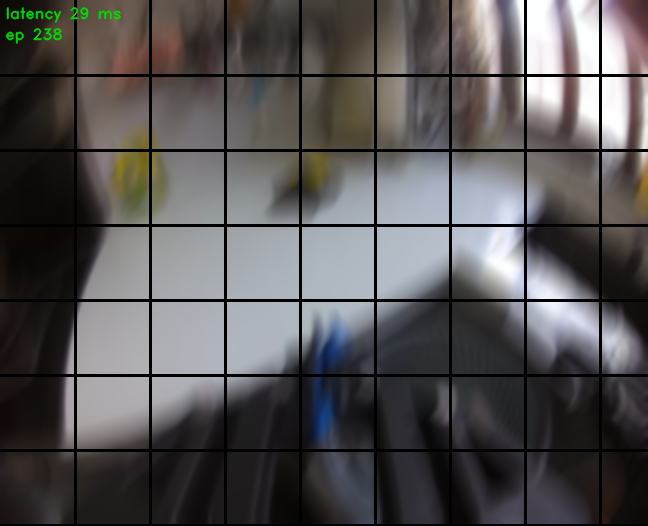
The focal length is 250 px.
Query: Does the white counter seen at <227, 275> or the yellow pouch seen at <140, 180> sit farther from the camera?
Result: The yellow pouch
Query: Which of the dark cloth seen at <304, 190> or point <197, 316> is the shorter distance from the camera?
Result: Point <197, 316>
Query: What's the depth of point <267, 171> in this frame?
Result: About 0.567 m
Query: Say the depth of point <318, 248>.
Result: About 0.295 m
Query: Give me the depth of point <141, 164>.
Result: About 0.451 m
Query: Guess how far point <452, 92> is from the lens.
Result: About 0.413 m
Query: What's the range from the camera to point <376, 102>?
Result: About 0.475 m
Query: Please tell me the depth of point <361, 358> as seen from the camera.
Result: About 0.095 m
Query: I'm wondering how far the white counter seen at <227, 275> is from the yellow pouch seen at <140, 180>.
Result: About 0.458 m
